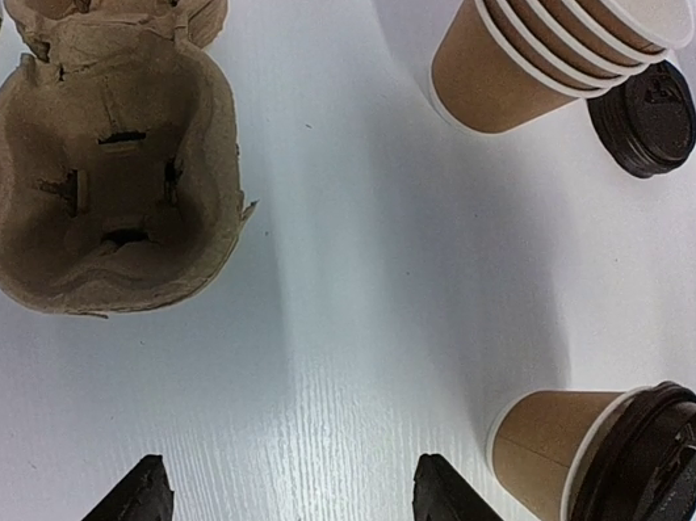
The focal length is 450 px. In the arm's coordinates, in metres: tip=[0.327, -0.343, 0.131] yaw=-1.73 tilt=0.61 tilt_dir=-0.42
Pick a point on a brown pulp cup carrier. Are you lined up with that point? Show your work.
Brown pulp cup carrier: pixel (112, 210)
Going straight down, the gripper lands at: (251, 390)
Offset right in the image: about -0.066 m
Offset up in the image: about 0.083 m
Image right, in the arm's axes = (cos(yaw), sin(yaw)) = (cos(-1.73), sin(-1.73)) = (-0.159, -0.987)
Image up, in the arm's axes = (-sin(yaw), cos(yaw)) = (0.987, -0.159)
Move = offset right * image right + offset up * image up = -0.066 * (-0.159, -0.987) + 0.083 * (0.987, -0.159) = (0.092, 0.052) m
New position = tip + move = (0.327, -0.343) + (0.092, 0.052) = (0.419, -0.291) m
Length of the move = sqrt(0.092^2 + 0.052^2) = 0.106 m
Lined up (within 0.02 m)? 0.106 >= 0.02, so no
